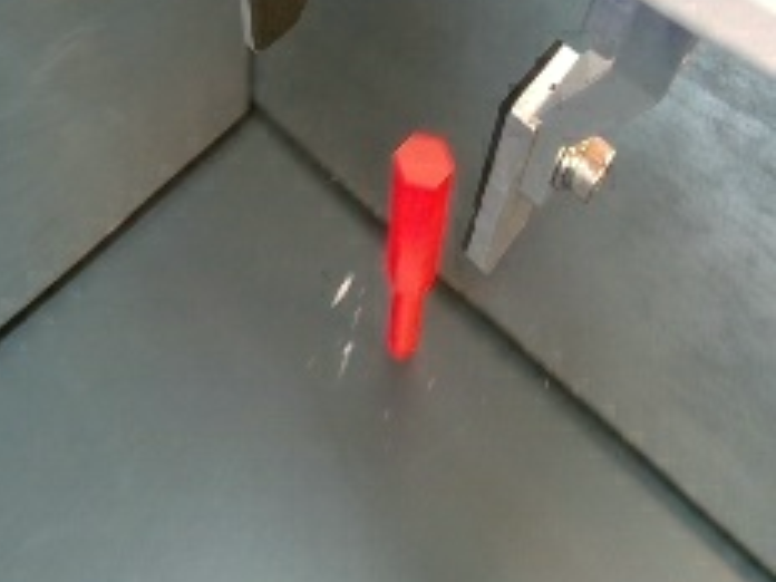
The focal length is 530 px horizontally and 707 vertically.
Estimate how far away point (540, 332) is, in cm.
25.9
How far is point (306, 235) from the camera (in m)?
0.310
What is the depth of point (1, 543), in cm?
22.7
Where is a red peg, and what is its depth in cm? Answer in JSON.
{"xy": [423, 168], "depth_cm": 19.6}
